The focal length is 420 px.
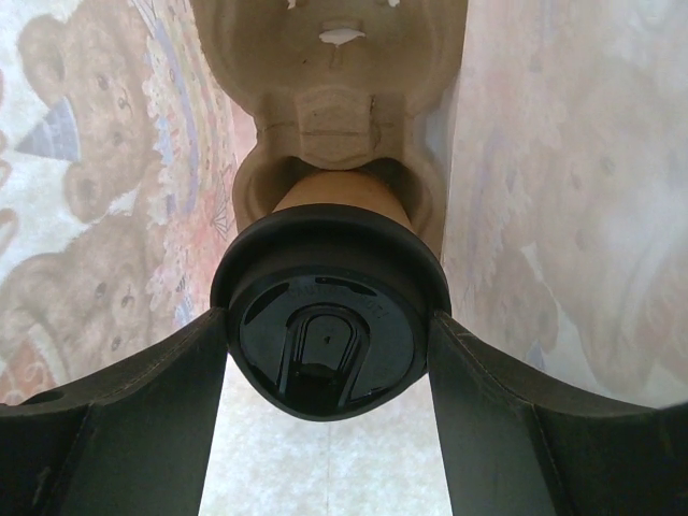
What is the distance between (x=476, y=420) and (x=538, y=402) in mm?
26

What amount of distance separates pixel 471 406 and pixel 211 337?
73mm

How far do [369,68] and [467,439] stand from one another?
0.480 ft

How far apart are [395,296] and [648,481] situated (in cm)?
8.4

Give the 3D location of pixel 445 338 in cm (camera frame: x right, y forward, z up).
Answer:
(2.8, 11.8, -2.1)

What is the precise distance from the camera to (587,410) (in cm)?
6.2

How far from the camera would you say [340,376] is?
0.145m

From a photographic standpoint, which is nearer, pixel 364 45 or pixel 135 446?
pixel 135 446

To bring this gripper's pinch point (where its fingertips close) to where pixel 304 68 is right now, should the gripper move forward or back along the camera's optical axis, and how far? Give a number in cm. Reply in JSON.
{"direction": "forward", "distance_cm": 2.7}

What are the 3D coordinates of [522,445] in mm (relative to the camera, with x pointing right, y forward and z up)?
(28, 67, -29)

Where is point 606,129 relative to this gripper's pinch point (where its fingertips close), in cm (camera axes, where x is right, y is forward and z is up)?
(11.3, 2.1, 7.3)

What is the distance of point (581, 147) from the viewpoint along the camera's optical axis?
0.587 feet

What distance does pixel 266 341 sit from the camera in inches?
5.44

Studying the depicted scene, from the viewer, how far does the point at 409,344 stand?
5.31 inches

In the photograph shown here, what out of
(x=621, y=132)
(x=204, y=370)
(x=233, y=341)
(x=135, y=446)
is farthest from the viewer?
(x=621, y=132)

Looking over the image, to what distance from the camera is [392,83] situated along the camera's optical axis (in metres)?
0.177

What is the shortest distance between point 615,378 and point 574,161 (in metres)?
0.121

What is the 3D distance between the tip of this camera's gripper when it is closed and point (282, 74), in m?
0.104

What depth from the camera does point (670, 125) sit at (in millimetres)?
158

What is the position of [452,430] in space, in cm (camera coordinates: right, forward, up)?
(2.8, 11.1, -4.4)

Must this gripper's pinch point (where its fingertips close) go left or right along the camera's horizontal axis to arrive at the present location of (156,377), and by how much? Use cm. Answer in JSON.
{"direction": "left", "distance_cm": 3.3}

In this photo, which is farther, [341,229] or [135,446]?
[341,229]

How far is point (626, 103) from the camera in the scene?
16.2cm

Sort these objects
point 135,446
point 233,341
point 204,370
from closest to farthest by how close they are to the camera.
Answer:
1. point 135,446
2. point 204,370
3. point 233,341

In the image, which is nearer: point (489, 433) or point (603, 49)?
point (489, 433)

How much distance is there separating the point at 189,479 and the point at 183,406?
21mm

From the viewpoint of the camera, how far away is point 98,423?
0.067 metres
